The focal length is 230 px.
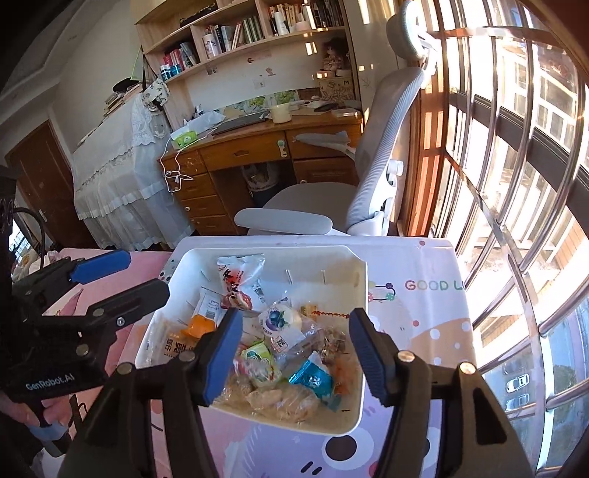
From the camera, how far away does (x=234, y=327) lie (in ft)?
0.345

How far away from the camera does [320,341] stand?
28.6 cm

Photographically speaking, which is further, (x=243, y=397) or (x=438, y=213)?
(x=438, y=213)

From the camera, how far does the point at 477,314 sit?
0.392 m

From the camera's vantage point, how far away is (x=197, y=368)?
0.233 feet

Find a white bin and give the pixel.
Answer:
(363, 294)

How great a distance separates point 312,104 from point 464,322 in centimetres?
124.0

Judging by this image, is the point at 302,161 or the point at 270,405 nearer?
the point at 270,405

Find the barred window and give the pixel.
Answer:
[515, 166]

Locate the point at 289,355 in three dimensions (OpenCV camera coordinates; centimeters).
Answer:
(-0.7, 13.2, 26.9)

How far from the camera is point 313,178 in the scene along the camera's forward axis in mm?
1080

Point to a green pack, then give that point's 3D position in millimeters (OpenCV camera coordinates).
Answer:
[258, 355], at (-49, 135, 272)

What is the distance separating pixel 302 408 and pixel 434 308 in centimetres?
25.5

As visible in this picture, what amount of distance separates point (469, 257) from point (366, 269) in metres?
0.424

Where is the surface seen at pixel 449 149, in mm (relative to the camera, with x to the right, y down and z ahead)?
(479, -323, 522)

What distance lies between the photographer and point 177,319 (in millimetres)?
354

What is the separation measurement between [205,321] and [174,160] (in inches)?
46.63

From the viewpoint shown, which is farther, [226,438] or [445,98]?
[445,98]

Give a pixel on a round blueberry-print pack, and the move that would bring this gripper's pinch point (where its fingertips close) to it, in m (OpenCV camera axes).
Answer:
(278,318), offset (-0.025, 0.056, 0.179)

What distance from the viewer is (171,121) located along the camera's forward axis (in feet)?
3.891

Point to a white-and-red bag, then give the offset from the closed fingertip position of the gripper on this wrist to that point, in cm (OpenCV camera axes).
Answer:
(239, 279), offset (-8.9, 0.6, 21.8)

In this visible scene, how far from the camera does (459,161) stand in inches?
18.22

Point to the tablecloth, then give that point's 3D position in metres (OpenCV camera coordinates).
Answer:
[423, 294], at (0.217, 0.070, 0.332)
